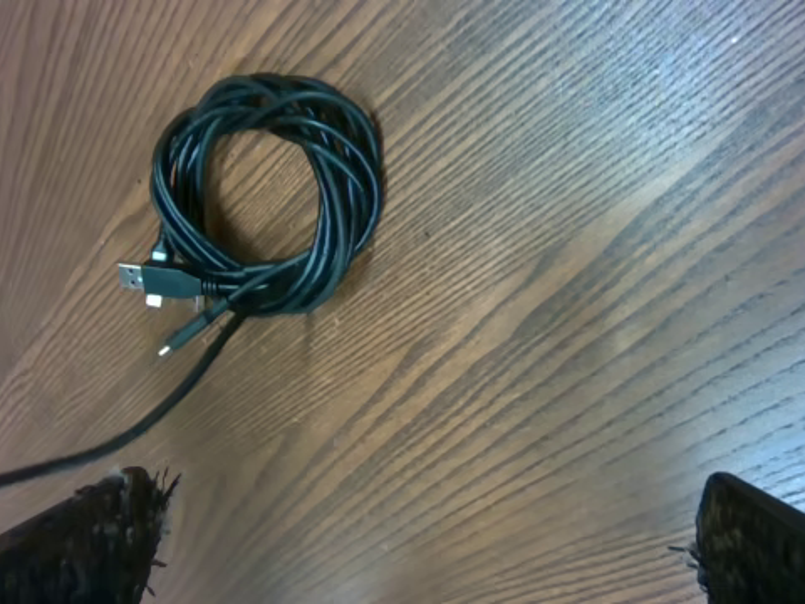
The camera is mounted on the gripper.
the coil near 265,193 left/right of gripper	left
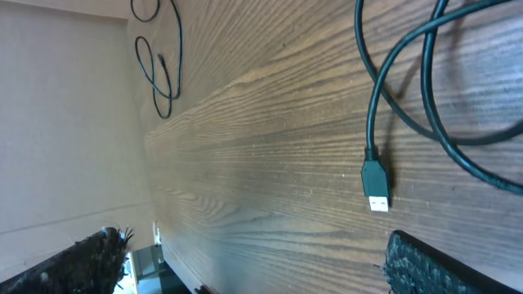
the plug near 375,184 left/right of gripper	right
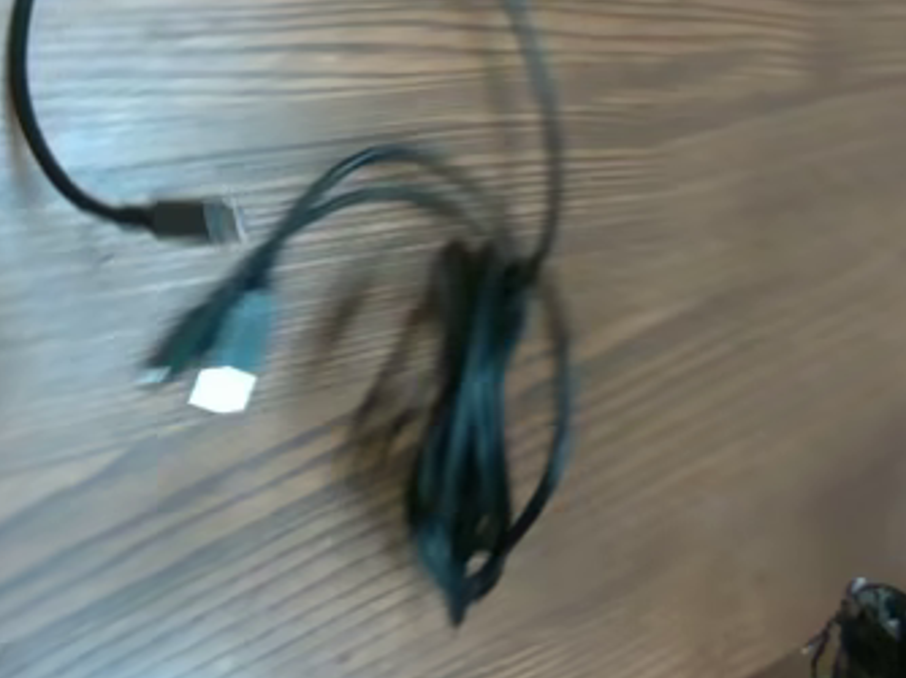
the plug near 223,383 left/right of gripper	left
